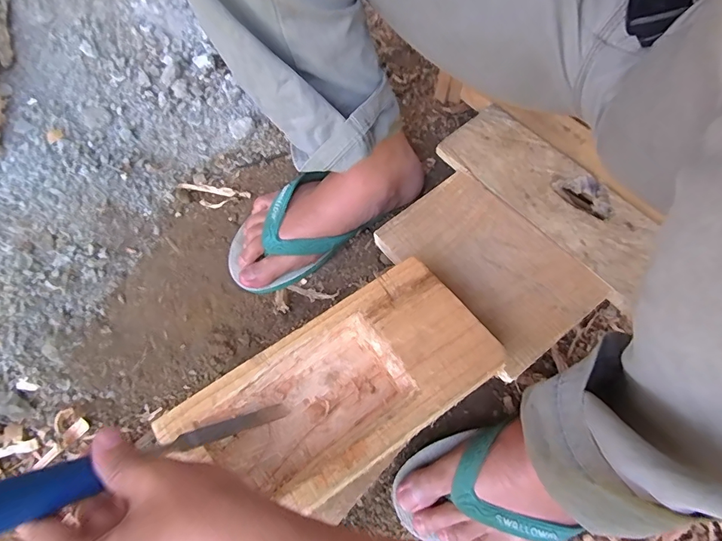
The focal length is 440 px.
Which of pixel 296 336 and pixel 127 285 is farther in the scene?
pixel 127 285

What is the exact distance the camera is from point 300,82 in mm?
352

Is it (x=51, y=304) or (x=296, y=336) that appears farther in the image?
(x=51, y=304)

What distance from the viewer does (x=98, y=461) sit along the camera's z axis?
0.803 feet

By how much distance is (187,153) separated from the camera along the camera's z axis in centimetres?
56.0

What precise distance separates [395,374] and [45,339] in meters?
0.36

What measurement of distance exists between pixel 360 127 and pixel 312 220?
121 mm

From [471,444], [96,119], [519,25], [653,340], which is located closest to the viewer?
[653,340]

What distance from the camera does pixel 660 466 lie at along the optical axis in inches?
5.65

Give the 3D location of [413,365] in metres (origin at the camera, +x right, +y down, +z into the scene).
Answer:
(0.042, 0.075, 0.347)

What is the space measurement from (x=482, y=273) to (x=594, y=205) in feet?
0.49

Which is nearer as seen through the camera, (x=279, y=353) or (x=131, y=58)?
(x=279, y=353)

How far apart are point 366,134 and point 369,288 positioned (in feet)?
0.44

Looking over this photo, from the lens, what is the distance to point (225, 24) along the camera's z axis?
12.84 inches

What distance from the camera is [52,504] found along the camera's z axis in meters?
0.23

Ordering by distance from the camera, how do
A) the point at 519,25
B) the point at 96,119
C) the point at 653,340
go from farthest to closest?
the point at 96,119 → the point at 519,25 → the point at 653,340

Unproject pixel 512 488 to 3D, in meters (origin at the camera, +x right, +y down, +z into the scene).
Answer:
(0.124, 0.179, 0.359)

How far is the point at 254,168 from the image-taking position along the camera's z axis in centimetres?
56.0

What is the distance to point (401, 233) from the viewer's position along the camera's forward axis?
443 millimetres

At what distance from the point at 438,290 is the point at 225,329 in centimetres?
23.6

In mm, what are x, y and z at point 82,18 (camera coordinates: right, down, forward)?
(-352, -320, 555)

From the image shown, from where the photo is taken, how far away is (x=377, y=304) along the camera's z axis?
37.3 centimetres

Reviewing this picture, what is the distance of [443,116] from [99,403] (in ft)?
1.73
